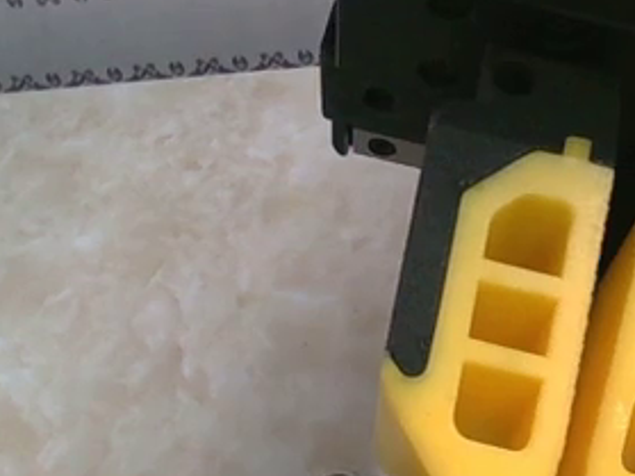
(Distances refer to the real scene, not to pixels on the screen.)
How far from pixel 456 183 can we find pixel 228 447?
1.232ft

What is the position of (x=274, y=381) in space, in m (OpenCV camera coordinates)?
(-0.023, 0.079, 0.496)

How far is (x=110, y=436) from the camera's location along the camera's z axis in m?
0.496

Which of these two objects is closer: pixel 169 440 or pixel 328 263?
pixel 169 440

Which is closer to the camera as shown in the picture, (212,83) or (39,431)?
(39,431)

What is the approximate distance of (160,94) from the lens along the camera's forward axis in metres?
0.742

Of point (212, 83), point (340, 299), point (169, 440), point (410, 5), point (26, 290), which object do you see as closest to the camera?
point (410, 5)

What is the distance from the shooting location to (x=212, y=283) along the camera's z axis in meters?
0.565

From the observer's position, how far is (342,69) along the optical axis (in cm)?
15.2

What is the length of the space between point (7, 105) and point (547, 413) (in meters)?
0.736

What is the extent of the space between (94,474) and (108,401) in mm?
47

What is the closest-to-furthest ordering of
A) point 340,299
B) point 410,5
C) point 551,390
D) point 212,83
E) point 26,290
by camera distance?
point 551,390, point 410,5, point 340,299, point 26,290, point 212,83

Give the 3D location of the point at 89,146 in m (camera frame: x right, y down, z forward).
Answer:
(-0.167, -0.067, 0.707)

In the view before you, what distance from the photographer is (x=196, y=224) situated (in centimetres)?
61.1

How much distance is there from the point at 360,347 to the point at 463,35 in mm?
375

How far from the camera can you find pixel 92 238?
62.6 cm

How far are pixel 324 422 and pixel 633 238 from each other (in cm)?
36.3

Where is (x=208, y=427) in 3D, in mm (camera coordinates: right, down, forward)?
(-57, 101, 484)

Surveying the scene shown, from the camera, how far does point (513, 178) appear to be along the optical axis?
0.118m

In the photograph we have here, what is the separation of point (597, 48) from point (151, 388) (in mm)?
423

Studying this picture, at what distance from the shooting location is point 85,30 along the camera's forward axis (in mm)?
826

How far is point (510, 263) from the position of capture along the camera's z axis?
0.419ft
